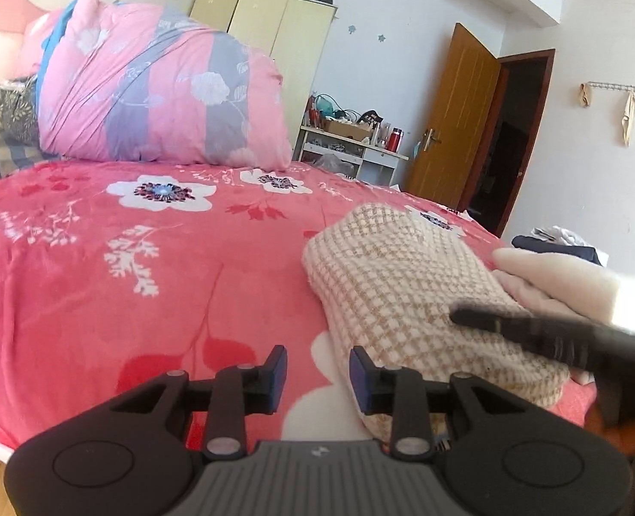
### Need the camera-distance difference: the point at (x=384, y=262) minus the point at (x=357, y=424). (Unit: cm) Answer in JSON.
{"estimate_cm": 11.3}

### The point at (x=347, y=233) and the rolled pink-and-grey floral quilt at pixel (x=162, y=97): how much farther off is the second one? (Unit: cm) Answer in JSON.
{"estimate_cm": 31.6}

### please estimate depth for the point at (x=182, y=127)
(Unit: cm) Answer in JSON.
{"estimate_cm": 79.6}

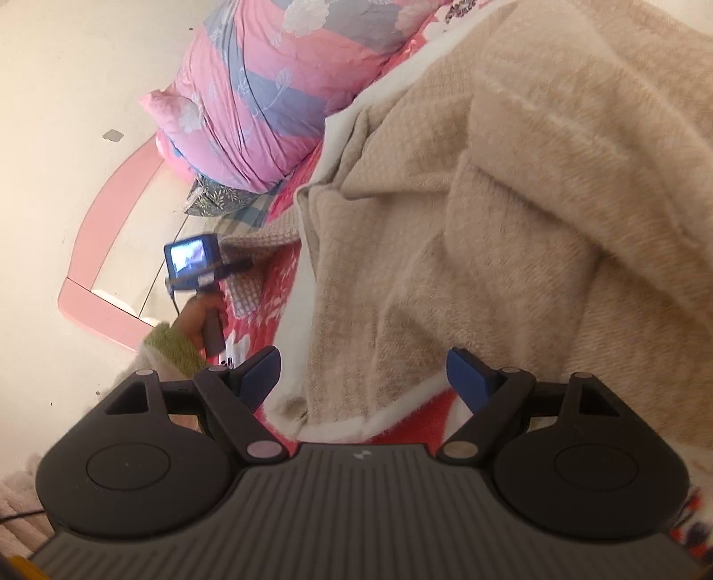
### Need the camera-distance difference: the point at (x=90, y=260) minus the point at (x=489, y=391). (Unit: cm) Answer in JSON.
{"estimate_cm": 72.7}

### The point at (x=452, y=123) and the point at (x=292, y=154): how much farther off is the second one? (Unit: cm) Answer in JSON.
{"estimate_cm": 60.2}

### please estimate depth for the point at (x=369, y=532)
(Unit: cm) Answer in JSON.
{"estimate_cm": 3.9}

